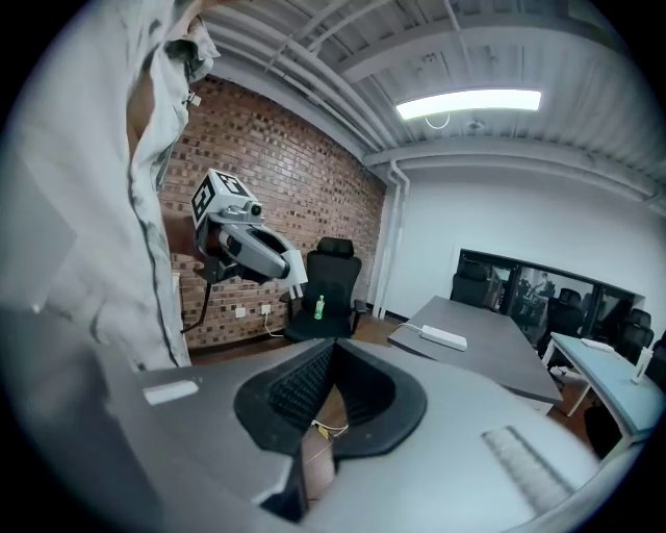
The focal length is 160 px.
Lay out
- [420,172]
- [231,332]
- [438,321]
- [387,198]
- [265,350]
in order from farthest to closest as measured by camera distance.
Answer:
[387,198] > [420,172] > [265,350] > [231,332] > [438,321]

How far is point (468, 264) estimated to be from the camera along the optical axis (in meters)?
1.681

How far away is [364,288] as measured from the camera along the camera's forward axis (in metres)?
2.613

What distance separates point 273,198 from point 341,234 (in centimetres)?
95.4

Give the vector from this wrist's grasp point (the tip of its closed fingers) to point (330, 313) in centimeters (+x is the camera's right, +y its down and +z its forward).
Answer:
(-2.7, 37.4, 122.9)

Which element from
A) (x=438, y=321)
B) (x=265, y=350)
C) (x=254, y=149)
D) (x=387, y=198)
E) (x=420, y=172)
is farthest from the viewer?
(x=387, y=198)

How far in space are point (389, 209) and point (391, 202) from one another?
0.432ft

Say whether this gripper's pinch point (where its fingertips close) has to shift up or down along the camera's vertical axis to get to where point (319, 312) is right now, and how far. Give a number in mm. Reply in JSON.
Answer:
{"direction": "down", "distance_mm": 337}

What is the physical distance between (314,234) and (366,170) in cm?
132.1

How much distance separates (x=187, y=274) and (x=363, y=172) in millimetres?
2285

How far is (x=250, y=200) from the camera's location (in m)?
0.205

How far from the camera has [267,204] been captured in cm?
119.7

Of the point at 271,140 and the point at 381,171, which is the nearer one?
the point at 271,140

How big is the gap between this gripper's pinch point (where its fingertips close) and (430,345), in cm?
65.9

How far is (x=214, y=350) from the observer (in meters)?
1.047

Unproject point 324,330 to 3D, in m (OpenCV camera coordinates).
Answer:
(-0.073, 0.476, 1.087)

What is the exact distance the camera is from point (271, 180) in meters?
1.163

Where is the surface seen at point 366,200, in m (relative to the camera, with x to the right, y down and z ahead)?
(0.475, -0.944, 2.172)

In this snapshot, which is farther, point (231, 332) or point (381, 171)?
point (381, 171)

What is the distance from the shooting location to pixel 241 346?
1226 mm

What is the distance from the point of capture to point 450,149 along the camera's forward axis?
1.256 metres

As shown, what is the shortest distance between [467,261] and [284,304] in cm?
229.5

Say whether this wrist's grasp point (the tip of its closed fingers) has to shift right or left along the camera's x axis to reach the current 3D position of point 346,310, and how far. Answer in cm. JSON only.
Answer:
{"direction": "right", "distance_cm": 10.8}

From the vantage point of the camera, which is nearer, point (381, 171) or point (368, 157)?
point (368, 157)

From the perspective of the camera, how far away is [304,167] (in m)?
1.352

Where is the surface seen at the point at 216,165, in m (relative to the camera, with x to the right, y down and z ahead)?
(-0.828, -0.707, 0.844)

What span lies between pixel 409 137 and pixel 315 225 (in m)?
1.927
